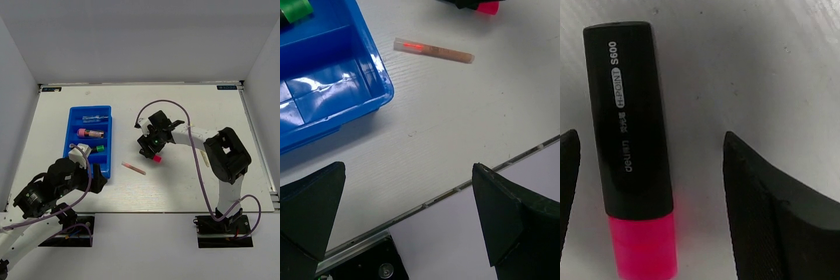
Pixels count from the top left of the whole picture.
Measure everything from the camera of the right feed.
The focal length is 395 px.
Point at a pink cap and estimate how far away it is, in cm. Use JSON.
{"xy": [643, 250], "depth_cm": 15.3}
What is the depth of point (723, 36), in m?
0.135
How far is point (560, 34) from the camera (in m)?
0.145
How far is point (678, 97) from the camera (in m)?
0.145
